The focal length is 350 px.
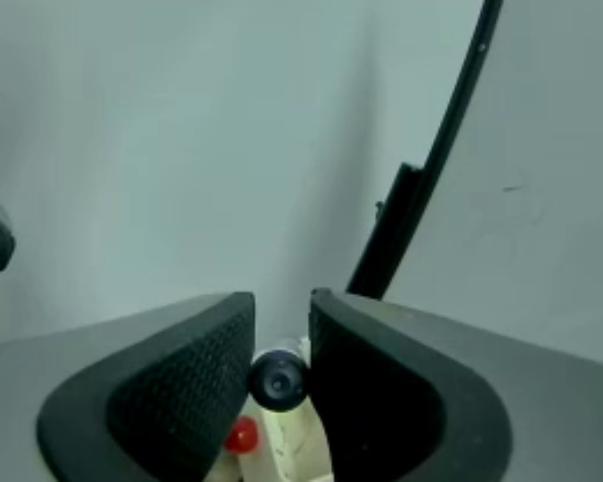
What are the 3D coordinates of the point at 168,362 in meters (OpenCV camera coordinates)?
(-0.028, 0.028, 0.077)

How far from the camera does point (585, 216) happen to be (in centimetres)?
17.0

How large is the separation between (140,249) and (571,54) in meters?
0.74

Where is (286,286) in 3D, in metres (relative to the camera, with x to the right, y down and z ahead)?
(-0.036, 0.109, 0.872)

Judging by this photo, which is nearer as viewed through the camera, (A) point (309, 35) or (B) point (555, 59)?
(B) point (555, 59)

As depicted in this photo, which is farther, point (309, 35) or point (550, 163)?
point (309, 35)

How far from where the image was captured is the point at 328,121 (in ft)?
2.22

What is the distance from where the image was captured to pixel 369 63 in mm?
637

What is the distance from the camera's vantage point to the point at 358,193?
0.80 meters

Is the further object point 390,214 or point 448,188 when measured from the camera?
point 390,214

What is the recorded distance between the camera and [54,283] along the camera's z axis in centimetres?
68.7

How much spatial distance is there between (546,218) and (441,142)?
0.358 ft

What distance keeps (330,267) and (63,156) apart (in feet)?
2.08

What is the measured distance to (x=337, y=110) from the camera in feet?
2.20

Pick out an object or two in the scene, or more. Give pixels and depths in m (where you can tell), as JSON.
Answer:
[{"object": "tray", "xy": [293, 471]}, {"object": "marker", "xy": [277, 378], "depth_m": 0.113}]

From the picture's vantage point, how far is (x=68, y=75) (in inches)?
18.95

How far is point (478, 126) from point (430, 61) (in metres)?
0.55

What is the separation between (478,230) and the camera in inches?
9.41
